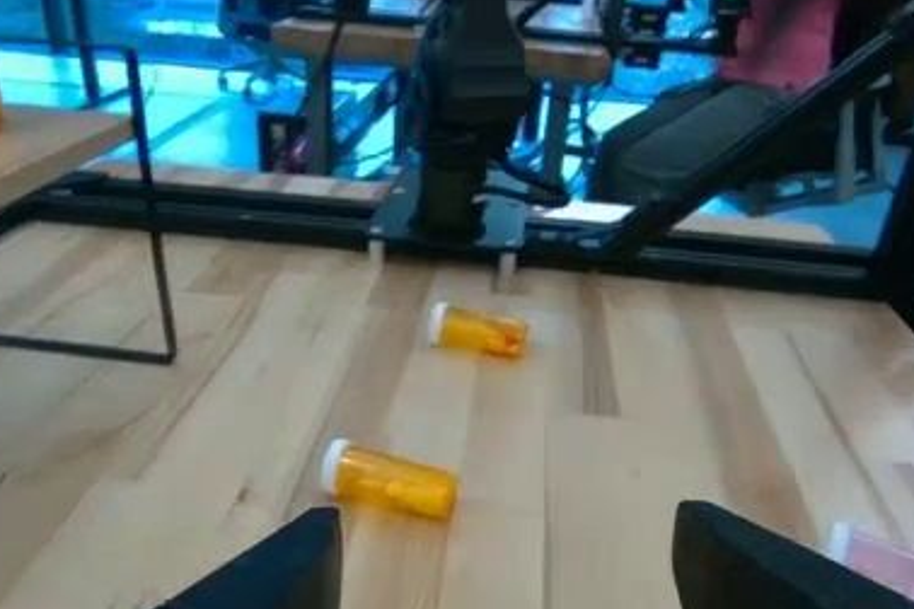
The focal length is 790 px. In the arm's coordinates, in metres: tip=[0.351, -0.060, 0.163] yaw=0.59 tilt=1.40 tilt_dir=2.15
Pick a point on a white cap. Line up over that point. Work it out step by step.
White cap: at (339, 445)
Where the gripper would land: below the picture
Error right in the picture ≈ -0.046 m
Error up in the picture ≈ 0.234 m
Picture right, in the arm's axes = (cos(yaw), sin(yaw)) = (cos(0.59), sin(0.59)) = (0.831, 0.556)
Picture up, in the arm's axes = (-sin(yaw), cos(yaw)) = (-0.556, 0.831)
Move = error right · picture right + error up · picture up = -0.046 · (0.831, 0.556) + 0.234 · (-0.556, 0.831) = (-0.168, 0.169) m
Goal = tip + move = (0.351, -0.060) + (-0.168, 0.169) = (0.183, 0.109) m
Distance to move = √((-0.168)² + 0.169²) = 0.238 m
Lined up already (within 0.02 m)? 0.238 ≥ 0.02, so no
